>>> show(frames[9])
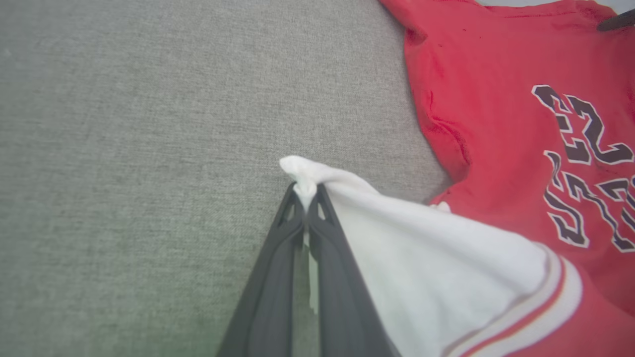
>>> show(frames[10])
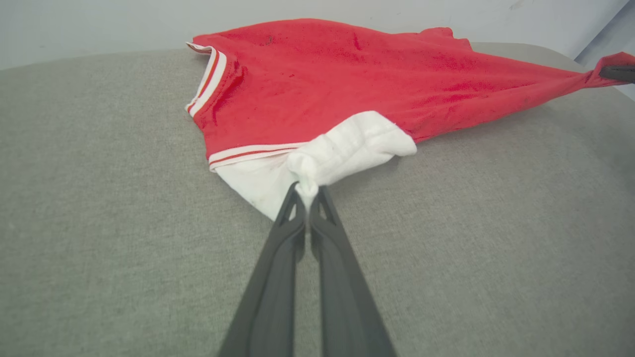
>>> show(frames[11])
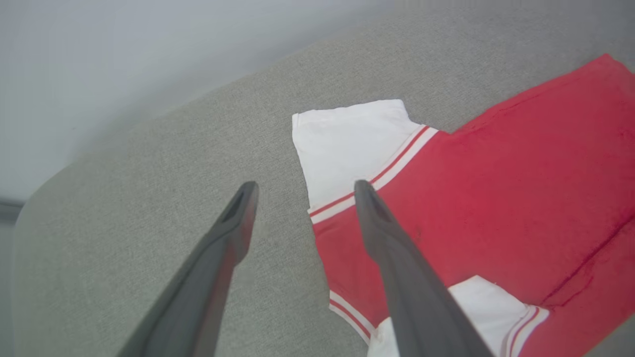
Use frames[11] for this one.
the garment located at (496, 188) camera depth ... 25 cm.
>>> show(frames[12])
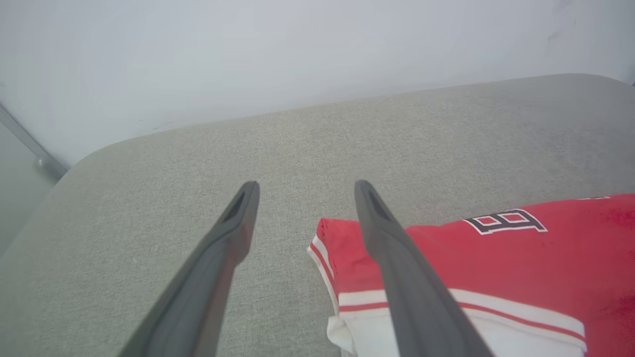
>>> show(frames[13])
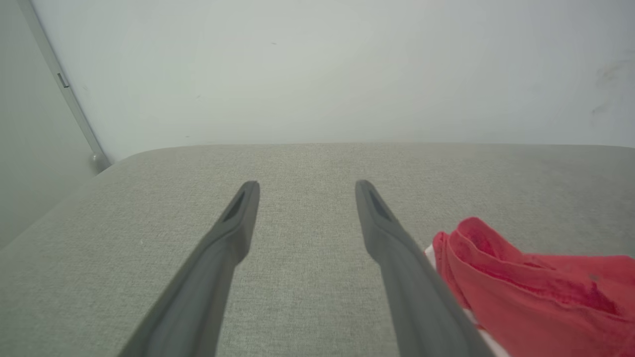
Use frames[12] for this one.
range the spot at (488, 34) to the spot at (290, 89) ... 52 cm.
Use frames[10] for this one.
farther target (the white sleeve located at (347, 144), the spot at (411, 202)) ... The spot at (411, 202).
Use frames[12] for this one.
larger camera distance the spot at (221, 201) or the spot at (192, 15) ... The spot at (192, 15).
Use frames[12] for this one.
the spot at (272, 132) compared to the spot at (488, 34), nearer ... The spot at (272, 132).
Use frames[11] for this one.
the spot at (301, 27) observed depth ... 49 cm.
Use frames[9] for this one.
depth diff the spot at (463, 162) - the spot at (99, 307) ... 6 cm.
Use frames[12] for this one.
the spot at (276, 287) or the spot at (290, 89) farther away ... The spot at (290, 89).
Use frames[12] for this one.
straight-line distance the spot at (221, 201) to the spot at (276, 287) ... 13 cm.
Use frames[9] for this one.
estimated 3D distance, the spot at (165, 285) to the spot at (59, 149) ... 8 cm.
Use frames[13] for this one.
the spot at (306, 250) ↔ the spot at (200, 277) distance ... 18 cm.
